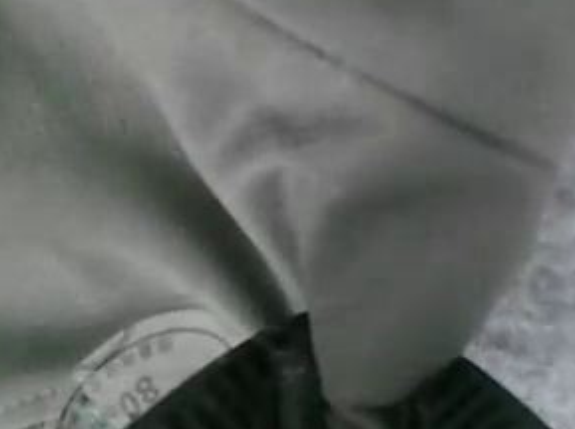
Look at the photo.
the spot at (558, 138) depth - 11.1 cm
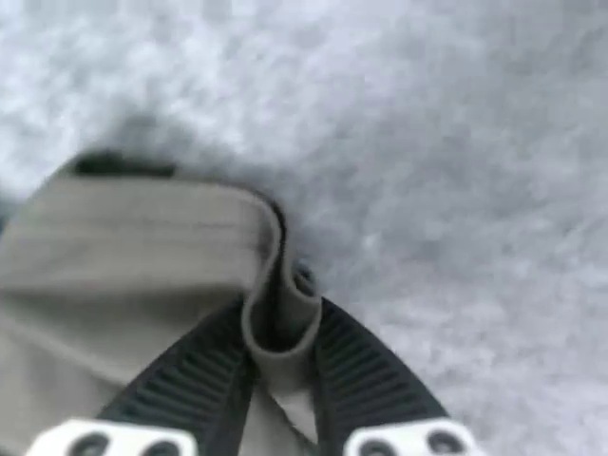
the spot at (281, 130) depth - 9.9 cm
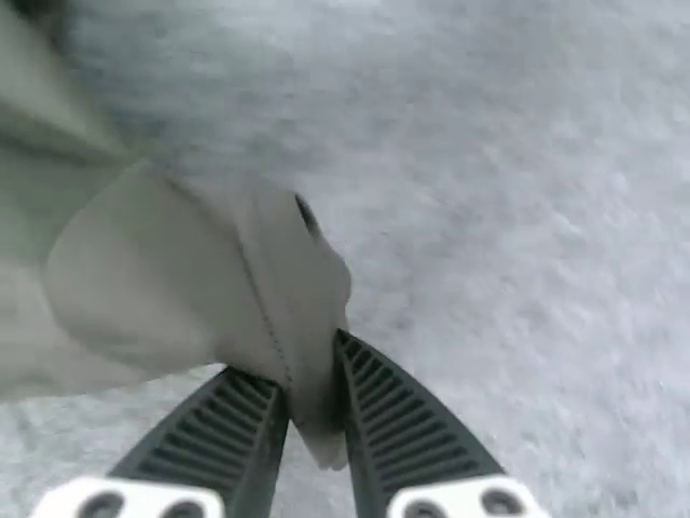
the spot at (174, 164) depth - 22.9 cm
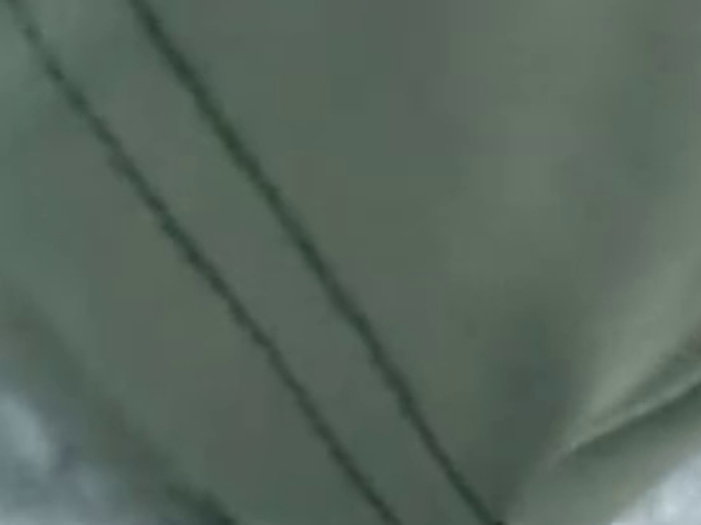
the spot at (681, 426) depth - 11.1 cm
